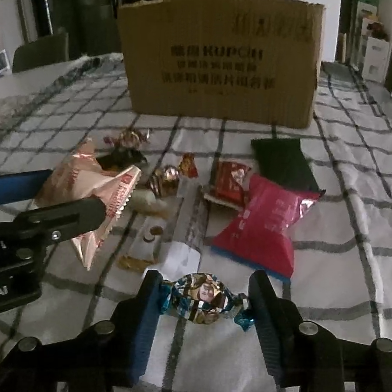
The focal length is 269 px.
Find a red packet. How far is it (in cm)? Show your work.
Position in the image: (229, 176)
Opposite edges: (214, 179), (243, 184)
Size in pixels = √((243 − 214)² + (184 − 179)²) = 29 px
Physical size ≈ 2.3 cm
Distance = focal length × physical size / size in pixels = 269 × 2.3 / 29 = 21.3 cm
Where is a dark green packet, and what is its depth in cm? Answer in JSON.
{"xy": [282, 162], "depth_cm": 23.5}
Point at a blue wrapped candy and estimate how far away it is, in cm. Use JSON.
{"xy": [204, 297], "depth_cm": 10.4}
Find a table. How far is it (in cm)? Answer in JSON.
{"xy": [354, 195], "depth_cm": 20.3}
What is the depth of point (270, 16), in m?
0.209
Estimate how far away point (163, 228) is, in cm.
18.4
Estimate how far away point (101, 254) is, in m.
0.180
